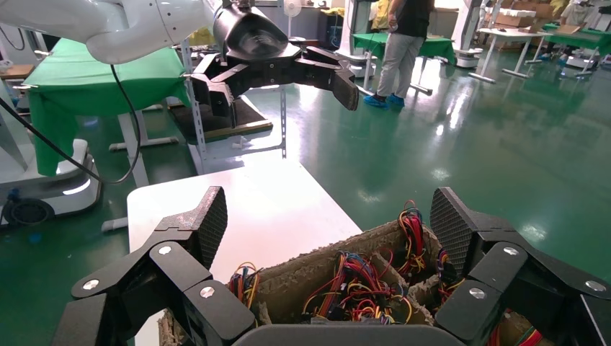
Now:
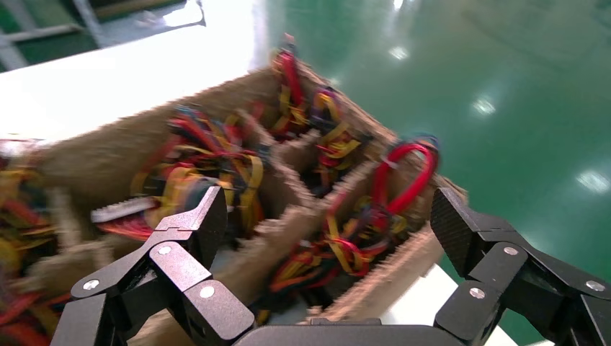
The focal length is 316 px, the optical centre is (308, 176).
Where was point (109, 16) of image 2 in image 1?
[212, 138]
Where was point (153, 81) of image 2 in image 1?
[260, 205]
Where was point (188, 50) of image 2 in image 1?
[286, 181]
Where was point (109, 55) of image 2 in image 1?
[225, 179]
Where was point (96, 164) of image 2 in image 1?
[279, 290]
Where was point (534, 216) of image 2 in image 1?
out of view
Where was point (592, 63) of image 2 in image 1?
out of view
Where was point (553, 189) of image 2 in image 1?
out of view
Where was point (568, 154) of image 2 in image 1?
out of view
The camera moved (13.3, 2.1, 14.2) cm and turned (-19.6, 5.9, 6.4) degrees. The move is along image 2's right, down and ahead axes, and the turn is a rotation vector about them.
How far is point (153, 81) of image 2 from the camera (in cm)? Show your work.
Match in image 1: (260, 205)
Lens distortion: small
With the camera's turn undone = (260, 205) rotated by (19.6, -5.9, -6.4) degrees = (222, 102)
Disparity in x = 222 − 153 = 69 px
Pixels from centre = 222 − 308 = -86 px
Depth = (focal length × move right − pixels from centre × move ahead) / disparity = (316 × 13.3 − (-86) × 14.2) / 69 = (4202.8 − (-1221.2)) / 69 = 5424 / 69 = 78.6 cm
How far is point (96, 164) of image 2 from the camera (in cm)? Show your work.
Match in image 1: (279, 290)
Lens distortion: small
With the camera's turn undone = (279, 290) rotated by (19.6, -5.9, -6.4) degrees = (255, 182)
Disparity in x = 255 − 96 = 159 px
Pixels from centre = 255 − 308 = -53 px
Depth = (focal length × move right − pixels from centre × move ahead) / disparity = (316 × 13.3 − (-53) × 14.2) / 159 = (4202.8 − (-752.6)) / 159 = 4955.4 / 159 = 31.2 cm
